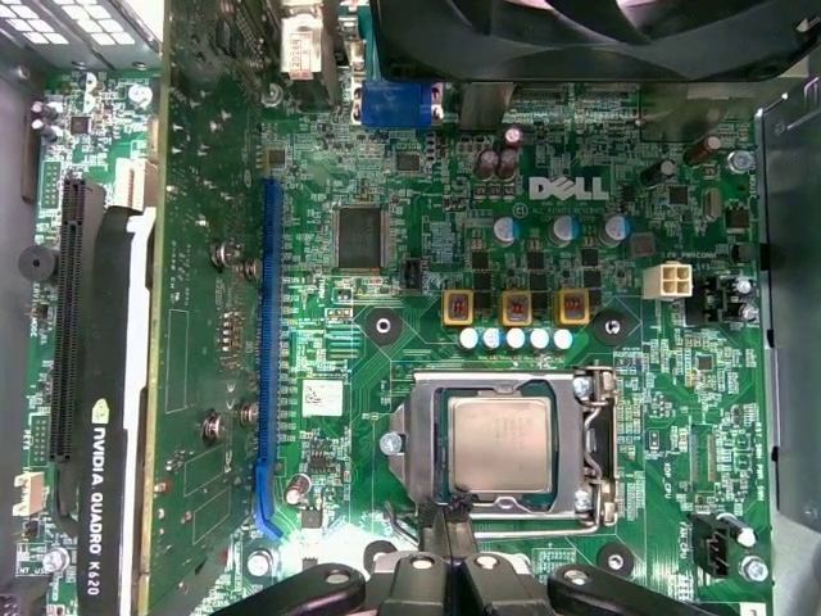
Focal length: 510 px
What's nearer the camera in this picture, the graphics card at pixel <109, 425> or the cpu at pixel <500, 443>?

graphics card

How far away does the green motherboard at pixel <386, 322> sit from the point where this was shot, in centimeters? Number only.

16.8

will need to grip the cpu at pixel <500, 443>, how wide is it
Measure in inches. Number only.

1.2

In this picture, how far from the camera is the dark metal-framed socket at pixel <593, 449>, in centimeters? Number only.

16.2

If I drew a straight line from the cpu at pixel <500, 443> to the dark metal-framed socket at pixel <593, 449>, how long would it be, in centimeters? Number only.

3.0

